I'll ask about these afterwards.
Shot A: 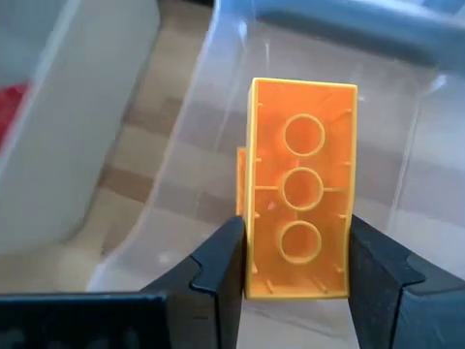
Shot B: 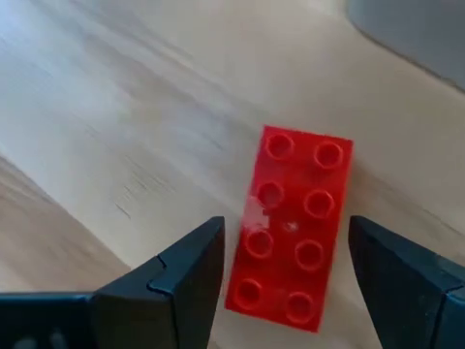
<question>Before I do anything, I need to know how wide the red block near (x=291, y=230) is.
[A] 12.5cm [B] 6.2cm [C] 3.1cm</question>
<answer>C</answer>
